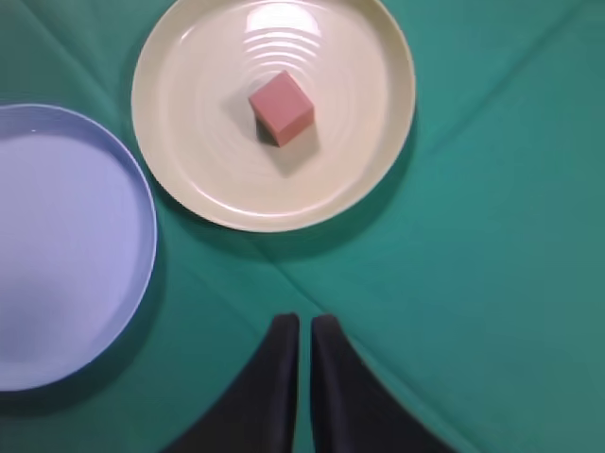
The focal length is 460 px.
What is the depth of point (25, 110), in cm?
36.0
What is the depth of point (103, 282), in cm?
34.3
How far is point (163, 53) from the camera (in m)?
0.358
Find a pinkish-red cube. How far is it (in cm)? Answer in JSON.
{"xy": [280, 104], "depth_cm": 32.7}
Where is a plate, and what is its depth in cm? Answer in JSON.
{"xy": [78, 233], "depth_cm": 35.0}
